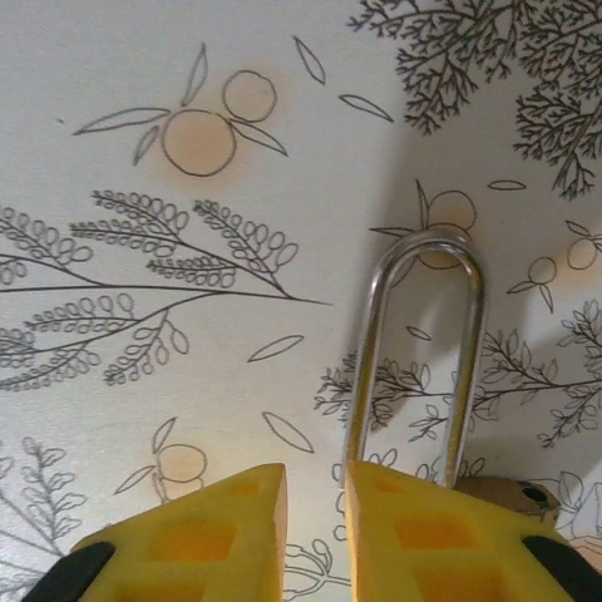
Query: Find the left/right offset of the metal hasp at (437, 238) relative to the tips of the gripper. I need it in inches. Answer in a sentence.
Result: The side offset from the fingertips to the metal hasp at (437, 238) works out to 0.9 in right.
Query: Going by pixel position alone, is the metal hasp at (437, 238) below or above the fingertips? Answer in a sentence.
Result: The metal hasp at (437, 238) appears above the fingertips in the shot.
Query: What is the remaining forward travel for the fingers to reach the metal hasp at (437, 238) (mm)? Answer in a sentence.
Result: Along the gripper's pointing direction, the metal hasp at (437, 238) lies ahead of the fingertips by 18 mm.
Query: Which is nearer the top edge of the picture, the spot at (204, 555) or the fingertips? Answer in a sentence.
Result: The fingertips are nearer the top of the picture than the spot at (204, 555).
